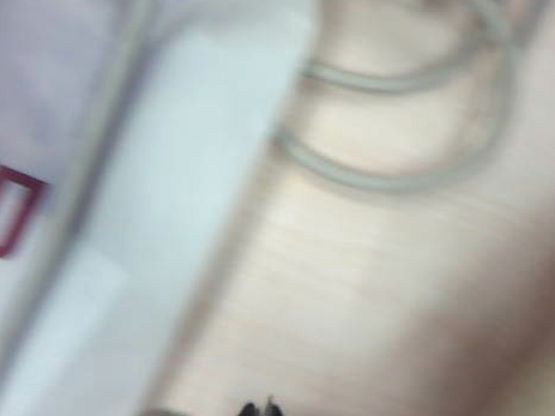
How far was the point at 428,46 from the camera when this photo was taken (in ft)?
0.723

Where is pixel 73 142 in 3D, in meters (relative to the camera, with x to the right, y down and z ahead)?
(-0.068, -0.022, 0.187)

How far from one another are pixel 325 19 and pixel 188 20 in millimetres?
60

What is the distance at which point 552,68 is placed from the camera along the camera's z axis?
22.6cm

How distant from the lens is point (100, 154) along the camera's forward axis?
7.43 inches

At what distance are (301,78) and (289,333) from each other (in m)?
0.103

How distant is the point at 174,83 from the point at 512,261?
0.492ft

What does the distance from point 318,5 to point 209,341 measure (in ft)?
0.461

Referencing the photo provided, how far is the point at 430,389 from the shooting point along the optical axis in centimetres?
21.8

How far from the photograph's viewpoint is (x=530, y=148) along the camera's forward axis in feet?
0.730

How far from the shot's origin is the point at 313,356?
0.215 m

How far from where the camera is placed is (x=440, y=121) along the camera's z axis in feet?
0.722

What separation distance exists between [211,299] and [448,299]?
0.314 ft

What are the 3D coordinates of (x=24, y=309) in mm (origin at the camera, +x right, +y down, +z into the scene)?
(-83, 33, 186)

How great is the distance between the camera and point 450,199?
219mm

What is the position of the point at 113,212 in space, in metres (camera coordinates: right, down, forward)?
(-0.055, 0.002, 0.189)

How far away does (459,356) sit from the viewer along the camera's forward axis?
0.219 m

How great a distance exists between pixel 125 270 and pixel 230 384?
0.061 m
